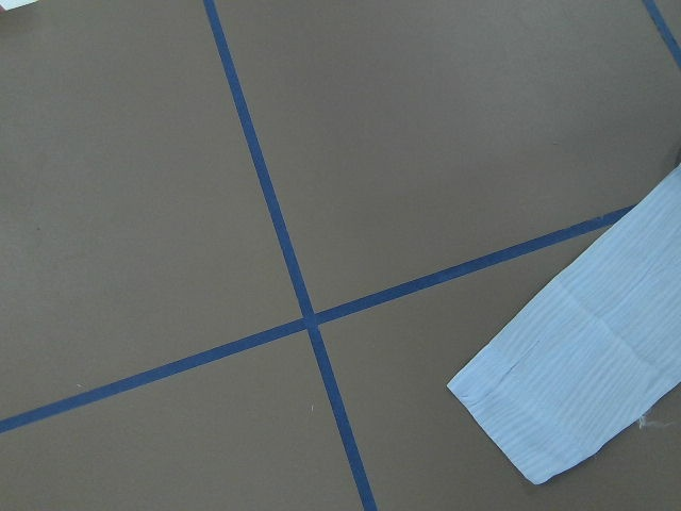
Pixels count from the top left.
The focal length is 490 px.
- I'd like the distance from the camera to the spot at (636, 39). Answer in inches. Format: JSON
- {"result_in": 18.3}
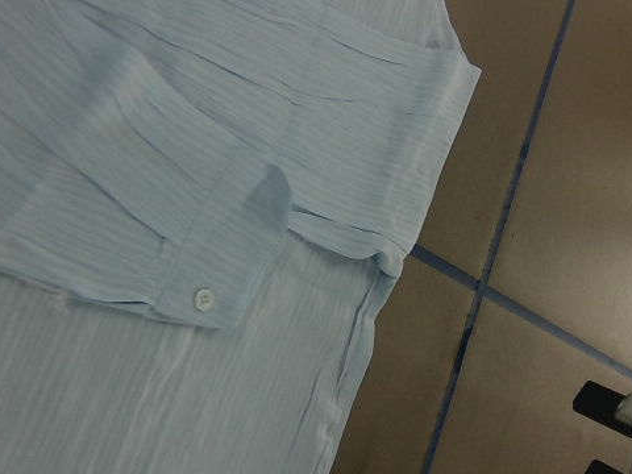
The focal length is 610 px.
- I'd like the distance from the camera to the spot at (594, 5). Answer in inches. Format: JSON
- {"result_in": 23.8}
